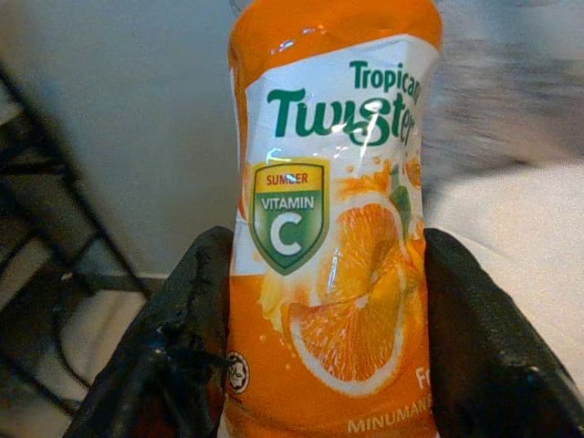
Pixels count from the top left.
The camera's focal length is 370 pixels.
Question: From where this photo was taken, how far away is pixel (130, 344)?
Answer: 6.1 centimetres

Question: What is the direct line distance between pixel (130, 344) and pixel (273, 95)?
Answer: 5.5 centimetres

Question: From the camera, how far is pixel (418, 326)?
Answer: 7.4 centimetres

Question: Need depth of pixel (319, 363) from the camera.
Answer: 6.8 centimetres

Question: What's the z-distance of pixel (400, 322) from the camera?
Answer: 7.1 centimetres

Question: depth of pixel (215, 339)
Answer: 6.8 centimetres

